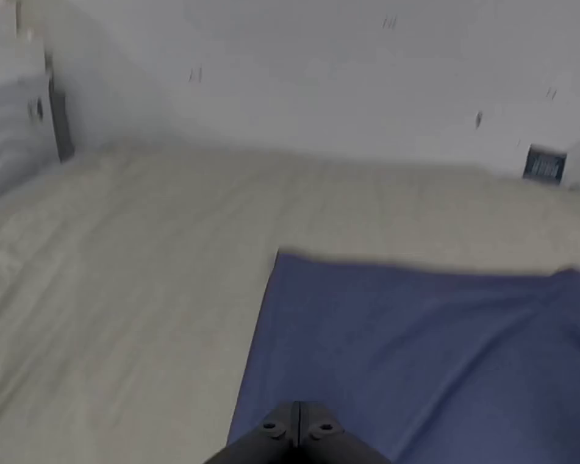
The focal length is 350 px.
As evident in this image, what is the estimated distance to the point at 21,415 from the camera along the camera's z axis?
0.260 metres

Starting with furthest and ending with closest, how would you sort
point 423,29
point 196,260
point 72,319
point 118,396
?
point 423,29, point 196,260, point 72,319, point 118,396

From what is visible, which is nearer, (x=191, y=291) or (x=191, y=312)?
(x=191, y=312)

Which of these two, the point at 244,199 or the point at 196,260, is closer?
the point at 196,260

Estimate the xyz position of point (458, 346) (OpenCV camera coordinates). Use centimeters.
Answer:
(20.4, 13.7, 37.0)

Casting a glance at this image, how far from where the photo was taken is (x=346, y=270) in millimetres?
503

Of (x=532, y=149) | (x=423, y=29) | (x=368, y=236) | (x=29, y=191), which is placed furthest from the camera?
(x=532, y=149)

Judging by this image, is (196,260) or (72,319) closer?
(72,319)

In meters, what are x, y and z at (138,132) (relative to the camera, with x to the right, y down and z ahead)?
(-0.593, -0.395, 1.243)

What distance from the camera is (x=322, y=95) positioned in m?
1.092

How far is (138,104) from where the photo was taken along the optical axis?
1191mm

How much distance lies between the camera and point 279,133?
1172 millimetres

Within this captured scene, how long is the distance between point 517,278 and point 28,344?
0.729 m

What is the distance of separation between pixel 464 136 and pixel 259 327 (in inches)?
40.36

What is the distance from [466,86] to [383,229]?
733mm

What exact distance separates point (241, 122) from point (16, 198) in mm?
770

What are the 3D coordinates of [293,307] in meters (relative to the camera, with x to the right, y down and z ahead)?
(0.004, 0.096, 0.432)

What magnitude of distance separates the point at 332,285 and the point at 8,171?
1.153m

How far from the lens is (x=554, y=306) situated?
1.371ft

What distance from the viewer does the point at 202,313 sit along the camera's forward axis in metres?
0.419

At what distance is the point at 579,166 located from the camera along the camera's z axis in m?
1.013

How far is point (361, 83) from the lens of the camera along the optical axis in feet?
3.462

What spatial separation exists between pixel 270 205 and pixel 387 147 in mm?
615
